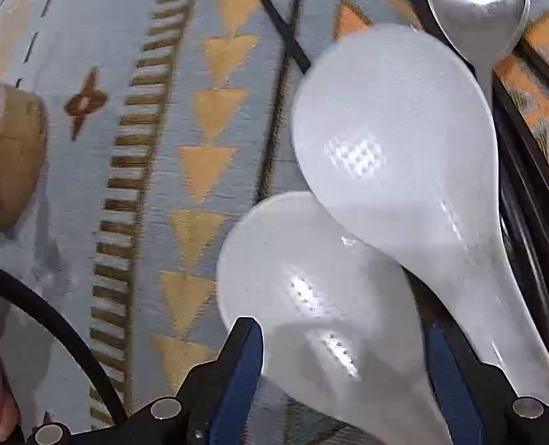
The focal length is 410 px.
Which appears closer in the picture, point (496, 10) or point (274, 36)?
point (496, 10)

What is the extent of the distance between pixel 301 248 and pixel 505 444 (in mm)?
92

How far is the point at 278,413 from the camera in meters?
0.143

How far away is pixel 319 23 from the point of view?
0.528ft

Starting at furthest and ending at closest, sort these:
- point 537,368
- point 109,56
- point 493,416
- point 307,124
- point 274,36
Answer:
point 109,56, point 274,36, point 307,124, point 537,368, point 493,416

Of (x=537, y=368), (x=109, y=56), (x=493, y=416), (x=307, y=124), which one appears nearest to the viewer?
(x=493, y=416)

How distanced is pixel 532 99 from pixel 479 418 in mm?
112

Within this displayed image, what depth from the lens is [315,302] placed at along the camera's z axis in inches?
5.31

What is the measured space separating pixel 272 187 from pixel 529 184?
0.304 ft

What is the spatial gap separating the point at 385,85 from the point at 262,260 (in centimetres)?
7.3

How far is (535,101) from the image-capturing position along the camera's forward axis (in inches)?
4.73

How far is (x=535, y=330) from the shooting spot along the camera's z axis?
0.102 metres

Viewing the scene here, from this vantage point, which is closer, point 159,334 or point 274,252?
point 274,252

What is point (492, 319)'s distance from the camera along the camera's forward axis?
4.21 inches

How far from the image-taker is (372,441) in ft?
0.420

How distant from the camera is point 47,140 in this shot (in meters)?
0.228

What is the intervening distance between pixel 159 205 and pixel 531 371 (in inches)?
6.23

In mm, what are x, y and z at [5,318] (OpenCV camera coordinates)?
(-181, 61, 225)

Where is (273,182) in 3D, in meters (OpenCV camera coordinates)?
(-0.001, -0.015, 0.158)

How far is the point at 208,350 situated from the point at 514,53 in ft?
0.545

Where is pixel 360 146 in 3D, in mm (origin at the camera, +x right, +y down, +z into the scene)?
(28, -25, 132)

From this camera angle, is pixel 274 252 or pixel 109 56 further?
pixel 109 56

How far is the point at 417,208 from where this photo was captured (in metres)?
0.123
